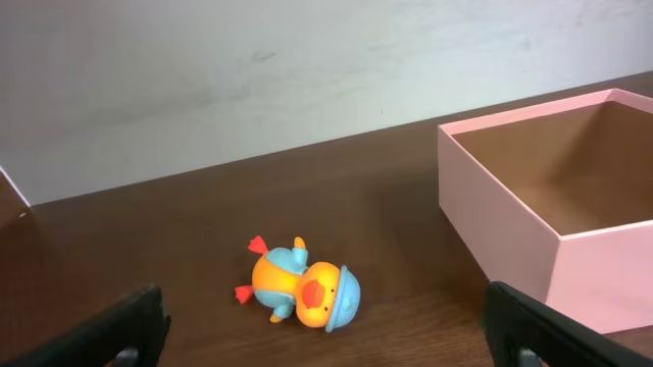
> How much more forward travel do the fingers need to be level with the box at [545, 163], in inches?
Something like 10.5 inches.
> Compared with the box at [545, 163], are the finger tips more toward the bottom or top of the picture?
The finger tips are closer to the bottom edge than the box at [545, 163].
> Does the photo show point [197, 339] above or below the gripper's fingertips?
Point [197, 339] appears below the gripper's fingertips in the photo.
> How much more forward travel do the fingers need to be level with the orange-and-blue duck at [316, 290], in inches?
Something like 5.2 inches.
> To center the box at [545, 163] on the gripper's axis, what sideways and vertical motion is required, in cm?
Go 24.1 centimetres right and 6.7 centimetres down.
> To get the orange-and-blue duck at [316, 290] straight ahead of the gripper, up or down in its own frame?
The gripper should go down.
